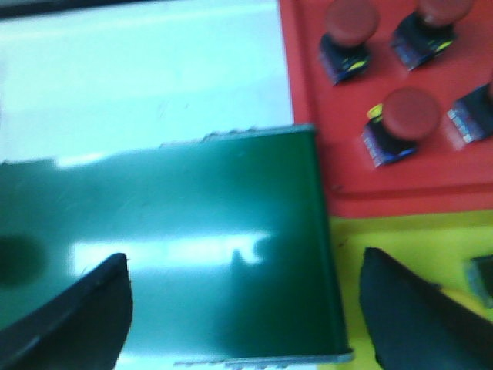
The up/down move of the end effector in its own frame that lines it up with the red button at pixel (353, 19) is 80 mm up.
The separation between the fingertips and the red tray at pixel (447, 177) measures 256 mm.
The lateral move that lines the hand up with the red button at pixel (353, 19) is 72 mm to the right.
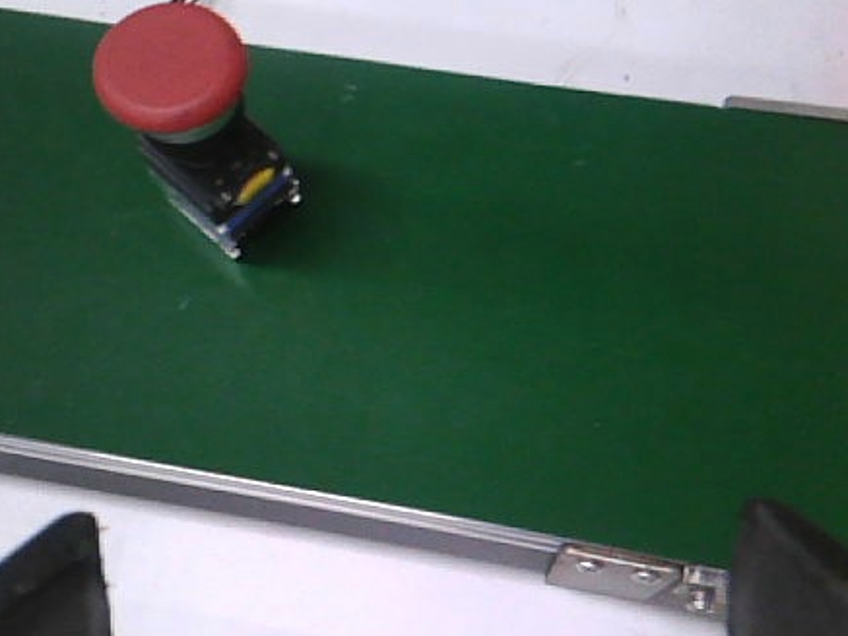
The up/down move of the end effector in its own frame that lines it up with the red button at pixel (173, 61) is 49 mm up.
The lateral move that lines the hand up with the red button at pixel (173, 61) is 60 mm to the left.
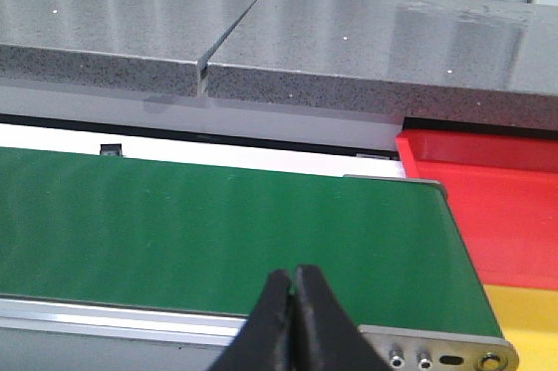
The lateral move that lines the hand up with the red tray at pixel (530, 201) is 234 mm to the right.
